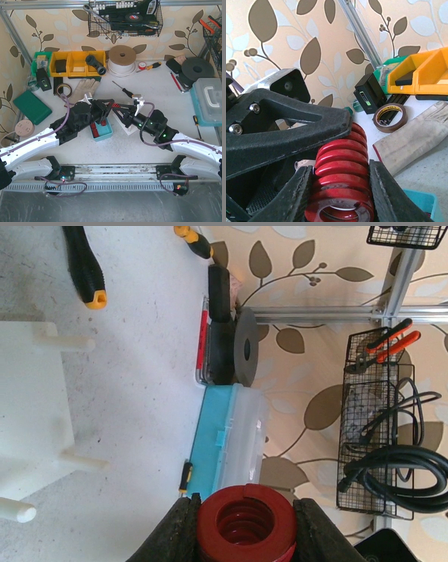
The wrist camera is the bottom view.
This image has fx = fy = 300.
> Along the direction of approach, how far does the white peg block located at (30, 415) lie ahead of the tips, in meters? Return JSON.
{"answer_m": 0.18}
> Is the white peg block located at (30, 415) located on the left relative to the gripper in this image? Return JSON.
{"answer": true}
